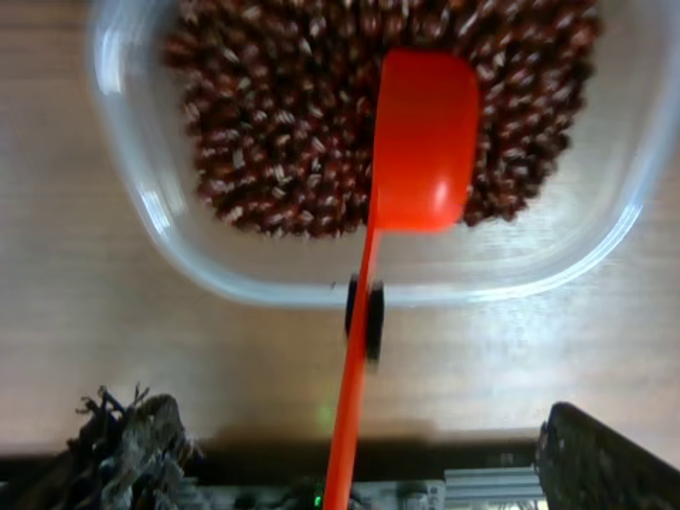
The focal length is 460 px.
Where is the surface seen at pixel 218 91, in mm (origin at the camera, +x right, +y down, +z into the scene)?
(-39, -53, 149)

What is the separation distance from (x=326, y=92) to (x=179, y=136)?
5.0cm

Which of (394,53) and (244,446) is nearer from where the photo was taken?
(394,53)

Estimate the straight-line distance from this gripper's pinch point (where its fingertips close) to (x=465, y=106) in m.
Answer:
0.09

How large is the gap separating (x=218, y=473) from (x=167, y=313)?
0.20m

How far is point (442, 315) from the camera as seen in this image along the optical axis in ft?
0.91

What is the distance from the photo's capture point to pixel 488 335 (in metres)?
0.29

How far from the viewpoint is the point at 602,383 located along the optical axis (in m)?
0.31

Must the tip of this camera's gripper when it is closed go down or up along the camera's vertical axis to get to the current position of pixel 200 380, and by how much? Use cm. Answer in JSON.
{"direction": "down", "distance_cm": 5.3}

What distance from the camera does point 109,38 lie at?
0.12 m

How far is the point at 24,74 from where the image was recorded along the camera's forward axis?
199 millimetres

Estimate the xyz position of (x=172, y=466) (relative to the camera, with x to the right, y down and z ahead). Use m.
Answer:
(-0.033, 0.042, 0.093)

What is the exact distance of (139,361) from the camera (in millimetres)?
316

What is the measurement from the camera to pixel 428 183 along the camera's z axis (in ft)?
0.45

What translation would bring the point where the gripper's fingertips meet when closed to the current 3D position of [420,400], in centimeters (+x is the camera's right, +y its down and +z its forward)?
(5.3, 7.1, 23.7)

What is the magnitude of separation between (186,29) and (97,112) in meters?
0.10

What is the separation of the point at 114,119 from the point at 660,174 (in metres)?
0.23

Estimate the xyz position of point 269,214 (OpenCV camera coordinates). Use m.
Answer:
(-0.026, -0.015, 0.173)

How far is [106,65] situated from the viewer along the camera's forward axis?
12.1 centimetres

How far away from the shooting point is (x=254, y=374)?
32.0 cm

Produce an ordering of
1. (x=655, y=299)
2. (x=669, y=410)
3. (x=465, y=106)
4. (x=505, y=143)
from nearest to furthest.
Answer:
(x=465, y=106), (x=505, y=143), (x=655, y=299), (x=669, y=410)

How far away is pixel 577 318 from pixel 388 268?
0.408 feet

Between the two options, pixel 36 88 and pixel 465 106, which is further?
pixel 36 88

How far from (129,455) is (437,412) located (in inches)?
11.71

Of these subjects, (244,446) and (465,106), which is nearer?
(465,106)

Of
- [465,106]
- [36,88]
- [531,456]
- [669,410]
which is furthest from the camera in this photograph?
[531,456]

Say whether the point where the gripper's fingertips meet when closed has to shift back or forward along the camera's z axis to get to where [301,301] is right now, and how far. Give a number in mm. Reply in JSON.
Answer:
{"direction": "forward", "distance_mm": 75}
